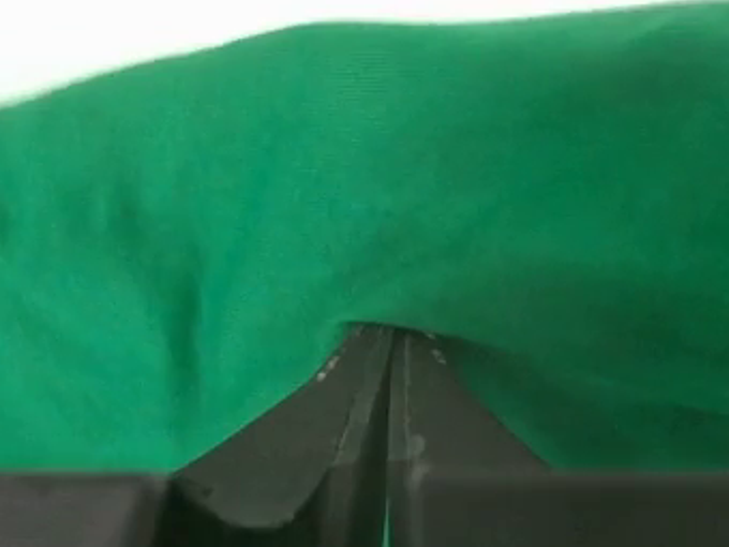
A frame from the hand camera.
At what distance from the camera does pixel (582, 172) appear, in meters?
0.125 meters

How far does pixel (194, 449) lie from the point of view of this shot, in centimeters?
18.0 centimeters

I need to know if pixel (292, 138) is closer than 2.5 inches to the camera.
no

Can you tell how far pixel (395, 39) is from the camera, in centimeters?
12.9 centimeters

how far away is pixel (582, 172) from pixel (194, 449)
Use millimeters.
102 millimeters

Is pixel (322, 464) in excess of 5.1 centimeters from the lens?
yes

